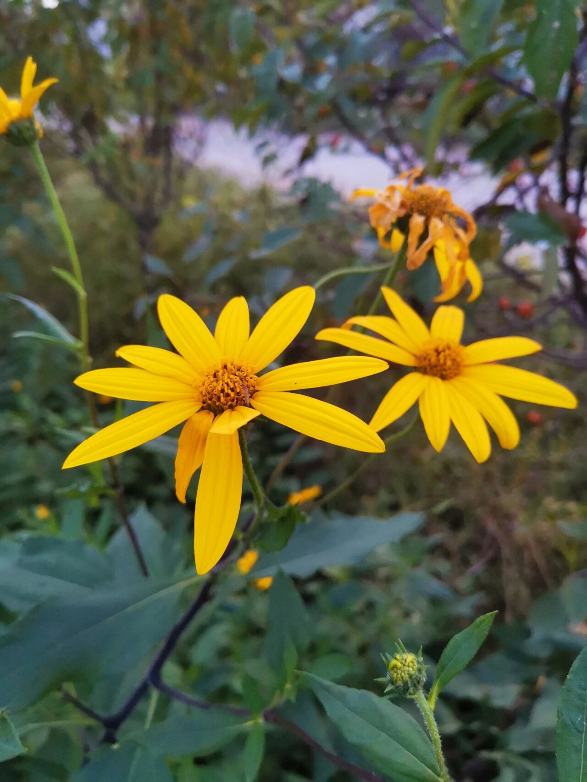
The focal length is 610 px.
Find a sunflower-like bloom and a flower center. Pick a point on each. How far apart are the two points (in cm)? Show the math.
Sunflower-like bloom: at (223, 402), depth ≈ 13.7 cm
Flower center: at (228, 386), depth ≈ 13.9 cm
Gap across the image ≈ 0.4 cm
Depth gap = 13.9 − 13.7 = 0.2 cm
Straight-line distance = √(gap across the image² + depth gap²) = √(0.4² + 0.2²) = 0.4 cm
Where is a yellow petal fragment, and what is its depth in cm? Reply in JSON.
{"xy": [217, 499], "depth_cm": 12.5}
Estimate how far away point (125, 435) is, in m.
0.128
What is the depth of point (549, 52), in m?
0.182
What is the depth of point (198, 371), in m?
0.147
